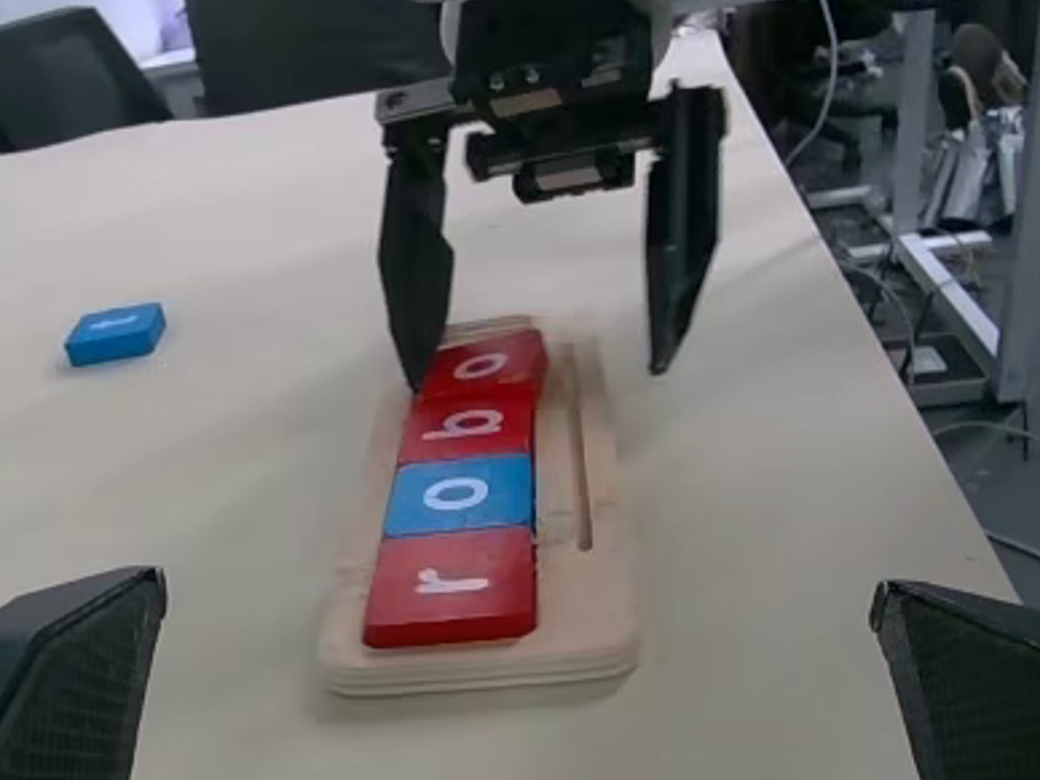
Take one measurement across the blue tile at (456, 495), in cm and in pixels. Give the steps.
Real size ≈ 3.4 cm
Edges: (389, 503), (533, 487)
Size in pixels = √((533 - 389)² + (503 - 487)²) = 145 px
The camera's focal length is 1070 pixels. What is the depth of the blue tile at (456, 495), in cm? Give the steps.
Depth = focal length · real size / size in pixels = 1070 · 3.4 / 145 = 25.1 cm
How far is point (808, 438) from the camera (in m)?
0.269
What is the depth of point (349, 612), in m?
0.224
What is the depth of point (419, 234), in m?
0.295
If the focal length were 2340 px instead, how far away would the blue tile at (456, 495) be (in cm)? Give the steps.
Depth = focal length · real size / size in pixels = 2340 · 3.4 / 145 = 54.9 cm
